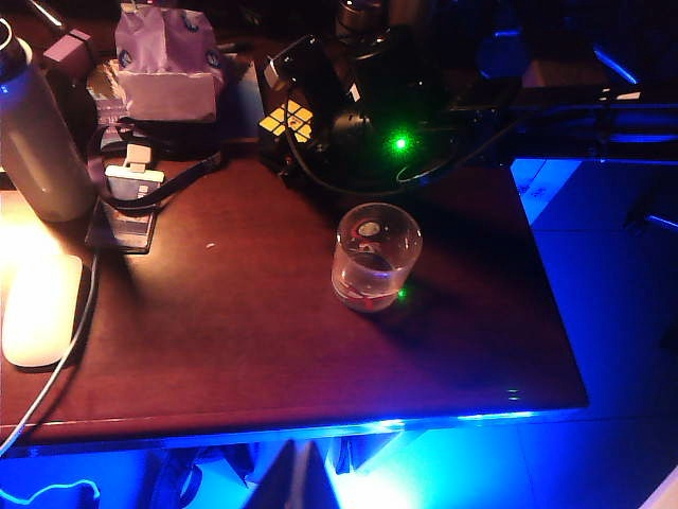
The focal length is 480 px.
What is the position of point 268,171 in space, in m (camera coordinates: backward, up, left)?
(-0.581, 0.102, 0.096)

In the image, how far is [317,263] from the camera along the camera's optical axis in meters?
0.524

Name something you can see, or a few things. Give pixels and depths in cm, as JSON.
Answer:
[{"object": "tissue pack", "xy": [164, 64], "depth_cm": 51.5}]

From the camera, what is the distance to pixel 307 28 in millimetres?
725

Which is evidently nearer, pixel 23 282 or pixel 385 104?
pixel 385 104

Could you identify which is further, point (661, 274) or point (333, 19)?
point (661, 274)

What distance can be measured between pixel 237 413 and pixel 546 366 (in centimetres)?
30.9

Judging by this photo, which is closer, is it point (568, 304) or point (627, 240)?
point (568, 304)

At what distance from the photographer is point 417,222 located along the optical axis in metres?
0.570

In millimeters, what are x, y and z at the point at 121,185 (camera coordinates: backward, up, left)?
(-533, 78, 250)

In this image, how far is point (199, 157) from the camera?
576 millimetres

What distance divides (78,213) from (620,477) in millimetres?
1373

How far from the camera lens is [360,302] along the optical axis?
1.577 ft

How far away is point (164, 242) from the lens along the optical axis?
513mm

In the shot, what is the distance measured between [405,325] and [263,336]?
14.6 centimetres

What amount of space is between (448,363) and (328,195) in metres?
0.236

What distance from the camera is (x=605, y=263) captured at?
1.581 metres

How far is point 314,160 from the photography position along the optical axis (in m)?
0.508
